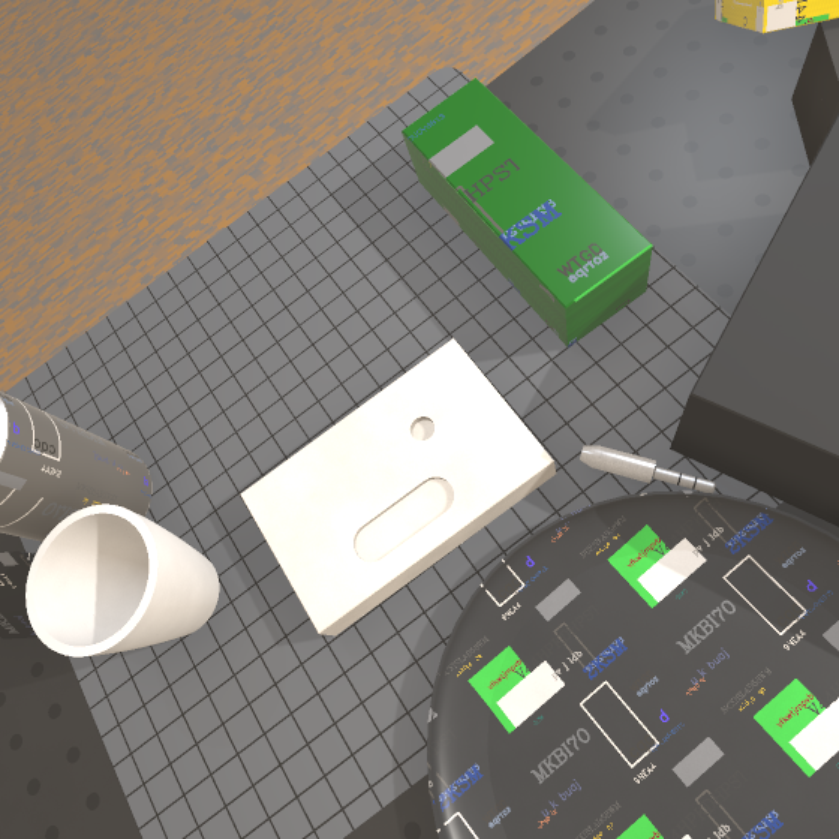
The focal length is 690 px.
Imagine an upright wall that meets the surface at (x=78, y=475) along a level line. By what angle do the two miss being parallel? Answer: 0°
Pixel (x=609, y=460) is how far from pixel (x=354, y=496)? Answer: 135 millimetres
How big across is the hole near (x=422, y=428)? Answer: 14 millimetres
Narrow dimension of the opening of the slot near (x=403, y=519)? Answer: 21 millimetres
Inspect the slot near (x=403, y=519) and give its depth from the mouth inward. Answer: 4 millimetres
